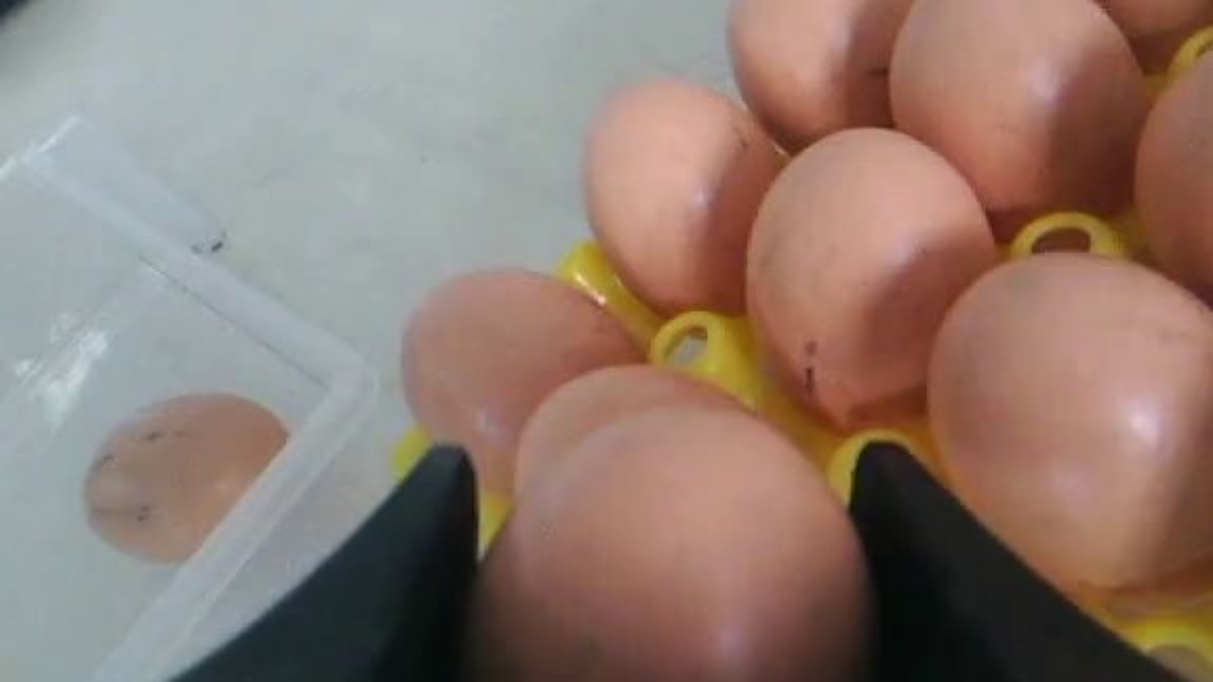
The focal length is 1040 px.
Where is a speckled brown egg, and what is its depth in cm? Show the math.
Position in the image: (681, 165)
Edges: (645, 300), (702, 86)
Apparent span = √((702 - 645)² + (300 - 86)²) = 221 px
Physical span ≈ 4.4 cm
Distance = focal length × physical span / apparent span = 1040 × 4.4 / 221 = 20.7 cm
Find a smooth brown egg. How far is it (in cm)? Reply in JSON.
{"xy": [1106, 422], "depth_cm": 12.6}
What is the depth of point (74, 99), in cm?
61.5
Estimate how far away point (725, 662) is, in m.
0.083
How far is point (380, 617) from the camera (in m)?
0.083
